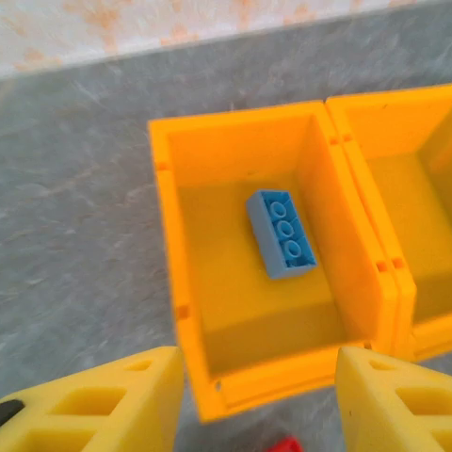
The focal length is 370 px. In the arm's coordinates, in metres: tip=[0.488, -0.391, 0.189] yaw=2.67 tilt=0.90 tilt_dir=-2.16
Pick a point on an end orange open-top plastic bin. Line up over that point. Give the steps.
End orange open-top plastic bin: at (169, 245)
Where the gripper would land: (229, 383)
Gap right in the picture ≈ -0.037 m
Gap up in the picture ≈ 0.069 m
Picture right, in the arm's axes = (cos(yaw), sin(yaw)) = (cos(2.67), sin(2.67)) = (-0.891, 0.454)
Picture up, in the arm's axes = (-sin(yaw), cos(yaw)) = (-0.454, -0.891)
Move = gap right × picture right + gap up × picture up = -0.037 × (-0.891, 0.454) + 0.069 × (-0.454, -0.891) = (0.002, -0.078) m
New position = tip + move = (0.488, -0.391) + (0.002, -0.078) = (0.490, -0.469) m
Distance to move = √(0.002² + (-0.078)²) = 0.078 m
Lined up already (within 0.02 m)? 0.078 ≥ 0.02, so no
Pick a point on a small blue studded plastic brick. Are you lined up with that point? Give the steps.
Small blue studded plastic brick: at (282, 234)
Where the gripper would land: (229, 383)
Gap right in the picture ≈ 0.034 m
Gap up in the picture ≈ 0.095 m
Picture right, in the arm's axes = (cos(yaw), sin(yaw)) = (cos(2.67), sin(2.67)) = (-0.891, 0.454)
Picture up, in the arm's axes = (-sin(yaw), cos(yaw)) = (-0.454, -0.891)
Move = gap right × picture right + gap up × picture up = 0.034 × (-0.891, 0.454) + 0.095 × (-0.454, -0.891) = (-0.073, -0.069) m
New position = tip + move = (0.488, -0.391) + (-0.073, -0.069) = (0.415, -0.460) m
Distance to move = √((-0.073)² + (-0.069)²) = 0.100 m
Lined up (within 0.02 m)? 0.100 ≥ 0.02, so no
